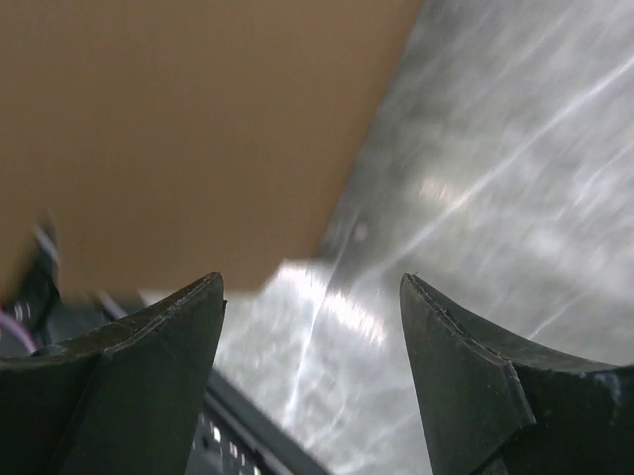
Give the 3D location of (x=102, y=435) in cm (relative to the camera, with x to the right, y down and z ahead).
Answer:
(-4.0, 3.6, 7.0)

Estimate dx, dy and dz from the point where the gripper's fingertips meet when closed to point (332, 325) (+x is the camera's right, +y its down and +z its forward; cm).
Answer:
(1.0, 3.7, 9.2)

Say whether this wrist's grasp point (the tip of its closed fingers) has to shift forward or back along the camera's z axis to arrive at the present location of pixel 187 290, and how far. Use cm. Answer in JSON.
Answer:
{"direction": "back", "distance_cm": 2.6}

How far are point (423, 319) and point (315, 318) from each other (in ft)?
0.459

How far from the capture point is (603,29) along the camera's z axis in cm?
19.8

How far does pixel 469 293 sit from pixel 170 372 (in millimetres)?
161

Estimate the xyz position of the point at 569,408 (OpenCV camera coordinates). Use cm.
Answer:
(3.1, 2.2, 4.9)

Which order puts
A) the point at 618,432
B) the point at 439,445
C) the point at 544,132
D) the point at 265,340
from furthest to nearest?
the point at 265,340 → the point at 544,132 → the point at 439,445 → the point at 618,432

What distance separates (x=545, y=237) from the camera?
0.198 meters

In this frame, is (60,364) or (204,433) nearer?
(60,364)

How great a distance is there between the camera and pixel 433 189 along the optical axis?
22.5 centimetres

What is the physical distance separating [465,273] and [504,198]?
4.6 cm

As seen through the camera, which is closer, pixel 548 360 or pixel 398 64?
pixel 548 360

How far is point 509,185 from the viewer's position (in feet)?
0.682

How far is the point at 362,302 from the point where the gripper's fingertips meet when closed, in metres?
0.093

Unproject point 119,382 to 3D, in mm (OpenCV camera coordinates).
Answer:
(-40, 29, 75)

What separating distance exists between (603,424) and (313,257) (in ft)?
0.692

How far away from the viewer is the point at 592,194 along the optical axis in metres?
0.191

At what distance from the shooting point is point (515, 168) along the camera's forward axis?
0.681 ft

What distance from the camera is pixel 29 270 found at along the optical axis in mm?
374

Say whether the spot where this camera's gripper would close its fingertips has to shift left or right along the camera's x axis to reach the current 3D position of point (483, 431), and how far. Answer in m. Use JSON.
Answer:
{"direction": "right", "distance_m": 0.034}

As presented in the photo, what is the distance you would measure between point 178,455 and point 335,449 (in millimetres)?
150

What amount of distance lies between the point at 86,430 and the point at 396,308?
0.591ft

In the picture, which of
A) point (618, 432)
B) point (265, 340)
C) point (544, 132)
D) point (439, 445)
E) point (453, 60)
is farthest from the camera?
point (265, 340)

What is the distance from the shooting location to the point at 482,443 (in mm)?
71

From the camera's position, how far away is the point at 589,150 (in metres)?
0.194

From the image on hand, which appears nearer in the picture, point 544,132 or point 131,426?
point 131,426
